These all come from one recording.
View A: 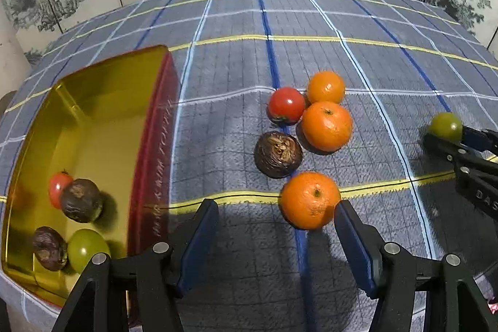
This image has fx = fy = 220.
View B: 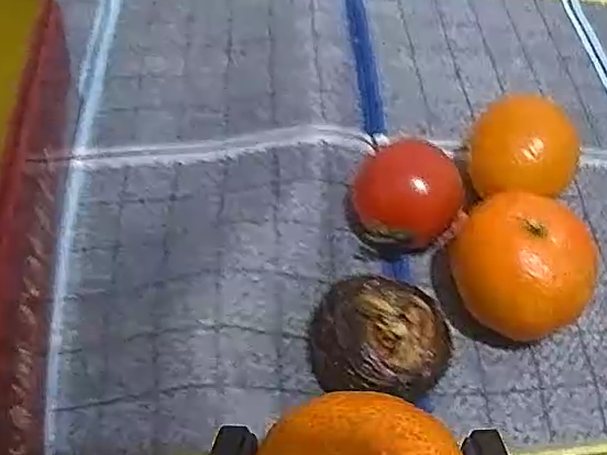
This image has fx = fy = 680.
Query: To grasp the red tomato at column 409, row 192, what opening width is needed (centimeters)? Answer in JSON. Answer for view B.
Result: {"value_cm": 3.3}
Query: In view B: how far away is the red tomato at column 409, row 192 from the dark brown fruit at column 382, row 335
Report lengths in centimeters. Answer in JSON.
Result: {"value_cm": 4.2}
